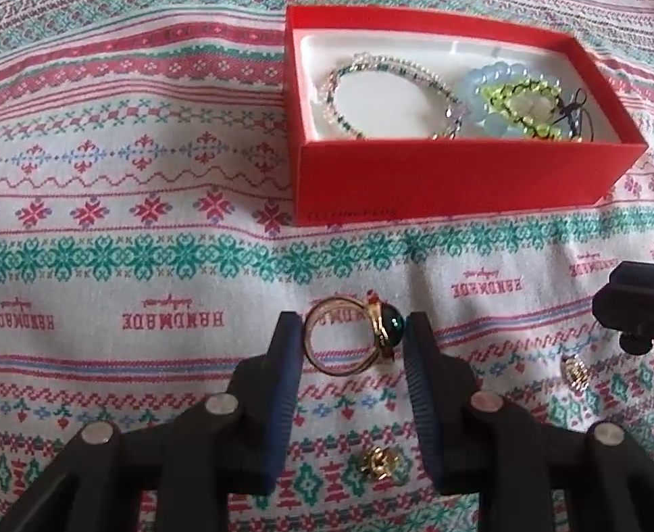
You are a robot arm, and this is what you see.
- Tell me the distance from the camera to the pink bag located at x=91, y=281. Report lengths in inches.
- no pink bag in view
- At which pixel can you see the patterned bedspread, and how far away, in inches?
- x=97, y=174, 6.5 inches
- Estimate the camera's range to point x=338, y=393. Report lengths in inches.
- 6.1 inches
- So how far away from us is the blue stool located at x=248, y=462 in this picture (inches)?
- no blue stool visible
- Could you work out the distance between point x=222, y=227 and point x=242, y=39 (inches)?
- 5.1 inches
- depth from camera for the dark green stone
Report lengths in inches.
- 6.6 inches
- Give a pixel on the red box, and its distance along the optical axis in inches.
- x=436, y=181, 6.4 inches
